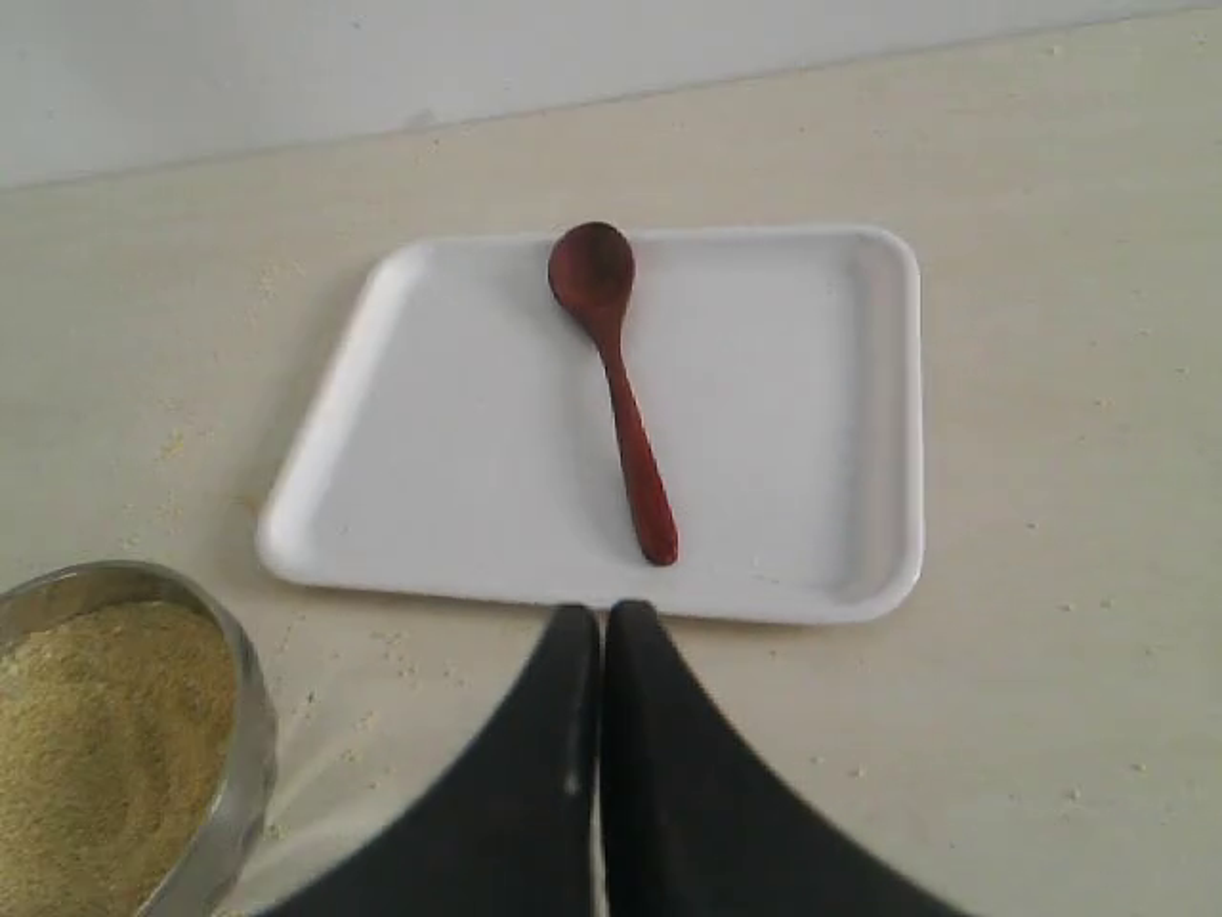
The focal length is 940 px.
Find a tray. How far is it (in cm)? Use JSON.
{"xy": [451, 469], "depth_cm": 40.2}
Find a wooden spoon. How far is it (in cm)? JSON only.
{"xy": [592, 266], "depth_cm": 43.9}
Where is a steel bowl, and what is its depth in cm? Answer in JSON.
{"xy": [65, 593], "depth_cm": 33.1}
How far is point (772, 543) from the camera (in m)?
0.349
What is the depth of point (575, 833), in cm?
7.0
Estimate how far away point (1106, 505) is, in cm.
33.4
